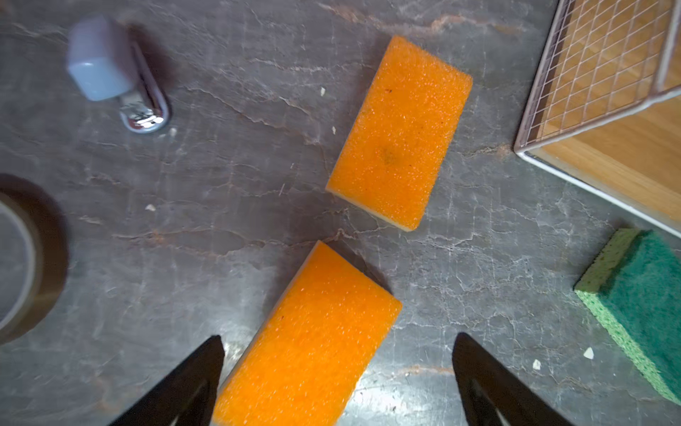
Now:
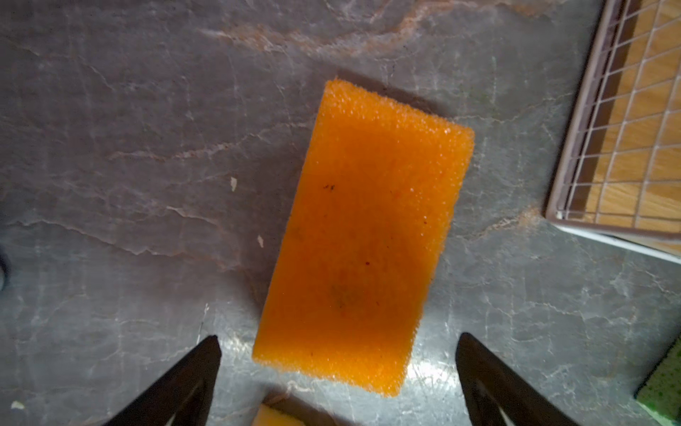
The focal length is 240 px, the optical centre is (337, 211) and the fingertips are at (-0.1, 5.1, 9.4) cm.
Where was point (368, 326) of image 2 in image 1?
[402, 178]
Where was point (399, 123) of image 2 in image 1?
[431, 64]
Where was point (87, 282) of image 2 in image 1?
[218, 133]
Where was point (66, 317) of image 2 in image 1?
[199, 153]
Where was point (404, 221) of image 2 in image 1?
[429, 120]
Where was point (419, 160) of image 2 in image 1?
[440, 87]
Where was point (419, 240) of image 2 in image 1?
[437, 133]
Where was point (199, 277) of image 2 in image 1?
[291, 144]
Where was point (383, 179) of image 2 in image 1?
[419, 94]
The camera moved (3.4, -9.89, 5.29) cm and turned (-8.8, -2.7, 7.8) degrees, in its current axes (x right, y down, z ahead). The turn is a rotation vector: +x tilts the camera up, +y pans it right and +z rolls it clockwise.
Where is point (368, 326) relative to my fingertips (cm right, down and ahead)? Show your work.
In image 1: (402, 178)
Lens distortion: small
With the camera's turn undone = (402, 178) rotated by (8.8, 2.7, -7.8) degrees = (409, 129)
Shift in y = 129 - 326 = -197 px
Pixels from centre = 129 - 211 = -82 px
Depth = (focal length * move down - pixels from centre * move ahead) / shift = (240 * (-9.89) - (-82) * 5.29) / (-197) = (-2373.6 - (-433.78)) / (-197) = -1939.82 / (-197) = 9.8 cm
Right of the camera ~ 1.2 cm
Down from the camera ~ 4.4 cm
Offset = (right, down, depth) - fingertips = (1.2, 4.4, 9.8) - (-0.1, 5.1, 9.4) = (1.3, -0.7, 0.4) cm
Is that point where the fingertips would close? maybe
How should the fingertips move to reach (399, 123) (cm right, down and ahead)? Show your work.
In image 1: (431, 64)
Lens distortion: small, but non-square pixels can throw off triangulation
Depth by eye ~ 10.0 cm
Right of the camera ~ 2.6 cm
Down from the camera ~ -3.4 cm
Offset = (right, down, depth) - fingertips = (2.6, -3.4, 10.0) - (-0.1, 5.1, 9.4) = (2.7, -8.5, 0.6) cm
Is that point where the fingertips would close? no
